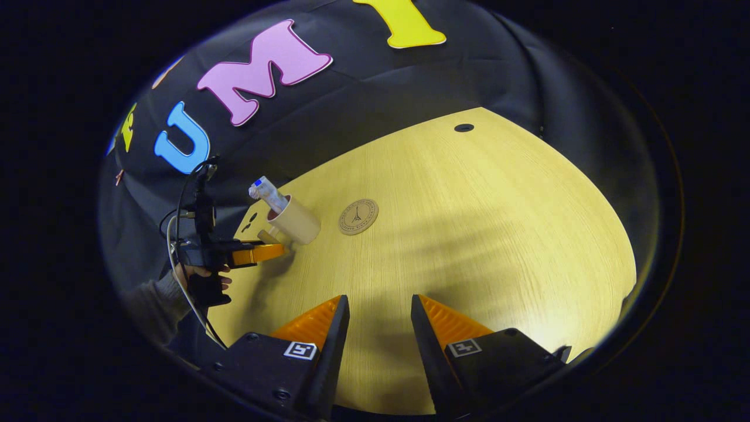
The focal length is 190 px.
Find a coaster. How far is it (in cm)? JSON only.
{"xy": [358, 216], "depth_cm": 35.2}
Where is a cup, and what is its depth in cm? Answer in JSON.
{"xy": [295, 221], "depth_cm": 33.9}
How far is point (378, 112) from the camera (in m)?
0.470
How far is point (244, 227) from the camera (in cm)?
66.5
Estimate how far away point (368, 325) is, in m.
0.202
